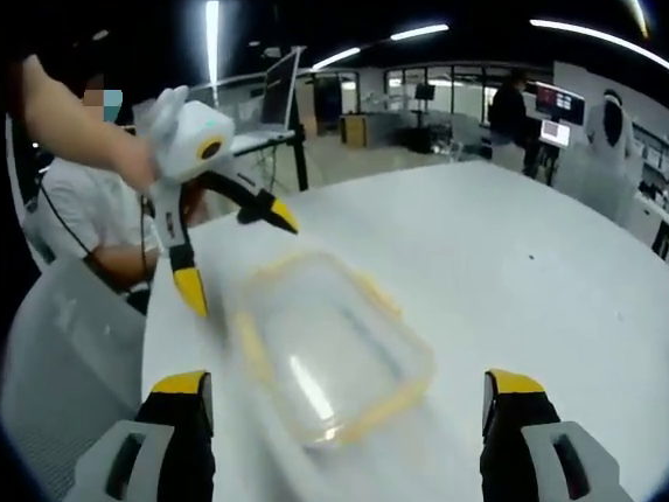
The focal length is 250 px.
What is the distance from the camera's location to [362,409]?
181 mm

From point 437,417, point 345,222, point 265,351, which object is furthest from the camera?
point 345,222

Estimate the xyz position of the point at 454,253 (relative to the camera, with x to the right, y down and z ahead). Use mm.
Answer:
(191, 4, 361)

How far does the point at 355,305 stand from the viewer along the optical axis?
0.950 ft

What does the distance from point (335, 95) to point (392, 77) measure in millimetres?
1408

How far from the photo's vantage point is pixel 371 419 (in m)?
0.172

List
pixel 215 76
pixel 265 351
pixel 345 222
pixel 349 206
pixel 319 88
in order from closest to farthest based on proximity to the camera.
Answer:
pixel 265 351 → pixel 345 222 → pixel 349 206 → pixel 215 76 → pixel 319 88

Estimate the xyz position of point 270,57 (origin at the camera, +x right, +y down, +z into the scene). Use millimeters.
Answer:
(-1383, -4013, 3852)

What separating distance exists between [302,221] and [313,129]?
4965 mm

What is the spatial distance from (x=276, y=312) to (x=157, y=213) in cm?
17.7

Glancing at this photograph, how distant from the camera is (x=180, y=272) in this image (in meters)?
0.186

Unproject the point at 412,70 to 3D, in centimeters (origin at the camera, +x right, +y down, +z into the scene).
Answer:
(166.1, -401.2, 419.8)

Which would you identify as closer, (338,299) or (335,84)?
(338,299)

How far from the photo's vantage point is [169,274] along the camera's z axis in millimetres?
373

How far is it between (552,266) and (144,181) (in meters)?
0.582

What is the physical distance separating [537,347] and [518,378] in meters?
0.189

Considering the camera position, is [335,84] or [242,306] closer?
[242,306]

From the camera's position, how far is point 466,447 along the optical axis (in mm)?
132

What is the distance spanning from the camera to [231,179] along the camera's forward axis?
0.250 meters

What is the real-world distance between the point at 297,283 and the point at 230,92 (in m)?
5.380

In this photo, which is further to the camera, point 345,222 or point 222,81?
point 222,81

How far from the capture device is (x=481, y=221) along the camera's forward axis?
449 mm

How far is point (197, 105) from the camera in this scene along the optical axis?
169 mm
